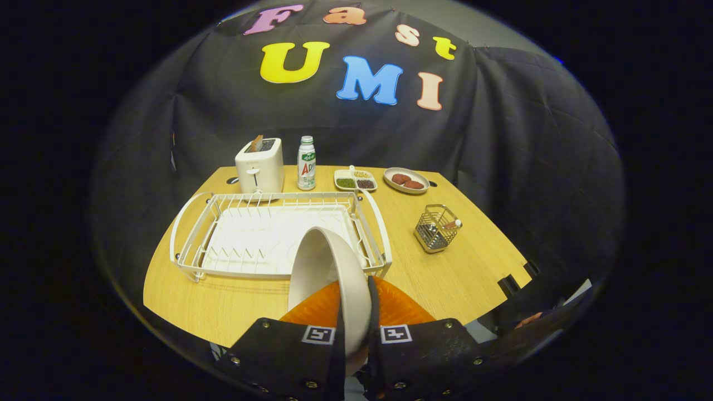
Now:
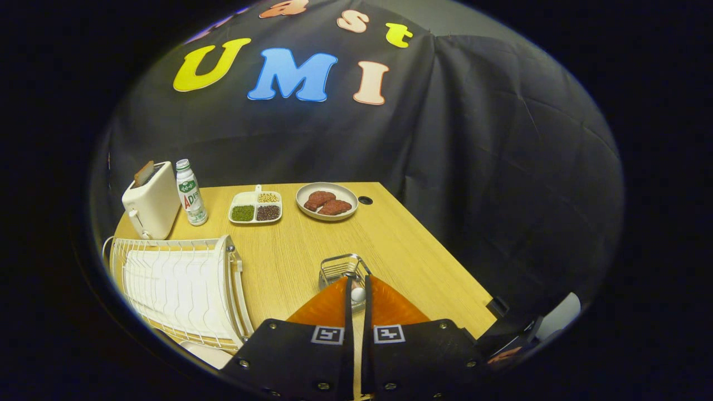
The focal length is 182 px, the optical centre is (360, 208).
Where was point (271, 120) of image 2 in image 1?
[354, 116]
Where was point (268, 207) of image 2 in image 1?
[364, 181]
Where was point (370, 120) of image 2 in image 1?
[430, 122]
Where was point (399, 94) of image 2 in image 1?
[452, 101]
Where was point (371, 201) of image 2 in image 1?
[436, 185]
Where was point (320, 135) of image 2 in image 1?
[392, 132]
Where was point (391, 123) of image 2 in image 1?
[447, 125]
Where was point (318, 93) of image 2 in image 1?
[390, 98]
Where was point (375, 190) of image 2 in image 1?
[437, 178]
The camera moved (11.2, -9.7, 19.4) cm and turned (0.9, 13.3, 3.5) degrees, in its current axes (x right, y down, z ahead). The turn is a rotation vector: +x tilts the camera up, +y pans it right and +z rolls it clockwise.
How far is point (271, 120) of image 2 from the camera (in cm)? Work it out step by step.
Same point in image 1: (354, 116)
Lens distortion: too large to triangulate
Depth by eye ≈ 59.0 cm
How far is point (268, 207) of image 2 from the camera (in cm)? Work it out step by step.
Same point in image 1: (364, 181)
Lens distortion: too large to triangulate
Depth by eye ≈ 47.2 cm
